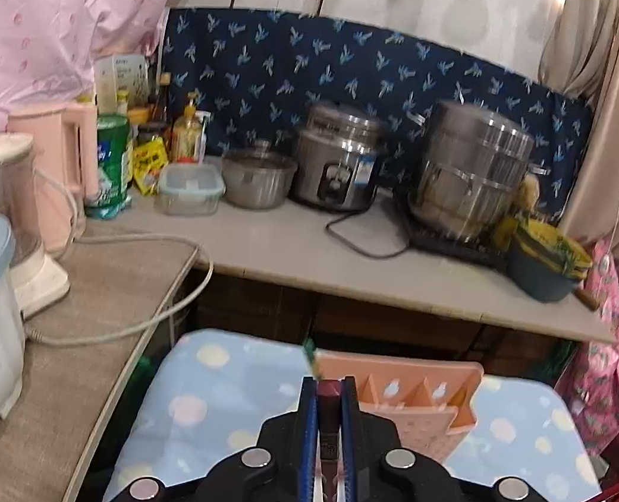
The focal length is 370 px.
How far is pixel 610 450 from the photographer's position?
752 millimetres

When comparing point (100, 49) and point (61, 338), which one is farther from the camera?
point (100, 49)

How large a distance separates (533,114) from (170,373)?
125.9 cm

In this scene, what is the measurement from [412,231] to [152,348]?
643 millimetres

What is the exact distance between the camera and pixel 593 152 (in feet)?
3.000

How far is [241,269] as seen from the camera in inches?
25.47

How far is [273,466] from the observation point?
70 millimetres

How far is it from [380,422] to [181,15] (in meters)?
1.242

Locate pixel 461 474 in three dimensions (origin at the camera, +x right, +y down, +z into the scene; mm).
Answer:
(195, 284, 375)

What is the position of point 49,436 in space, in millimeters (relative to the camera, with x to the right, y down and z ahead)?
(-266, 174, 261)

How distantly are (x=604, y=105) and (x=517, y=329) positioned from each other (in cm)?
82.5

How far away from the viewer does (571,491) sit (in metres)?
0.341

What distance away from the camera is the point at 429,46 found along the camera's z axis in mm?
942

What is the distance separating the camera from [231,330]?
0.857m

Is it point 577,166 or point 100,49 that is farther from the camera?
point 577,166

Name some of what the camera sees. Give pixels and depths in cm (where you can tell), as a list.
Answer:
- dark red chopstick [329,501]
- kitchen counter [387,275]: 72.9 cm
- pink utensil holder [417,394]: 37.0 cm
- table [209,400]: 42.7 cm

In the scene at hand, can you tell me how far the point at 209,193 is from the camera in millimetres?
756

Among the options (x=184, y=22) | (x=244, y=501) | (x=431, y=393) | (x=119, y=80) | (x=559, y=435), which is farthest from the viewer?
(x=184, y=22)
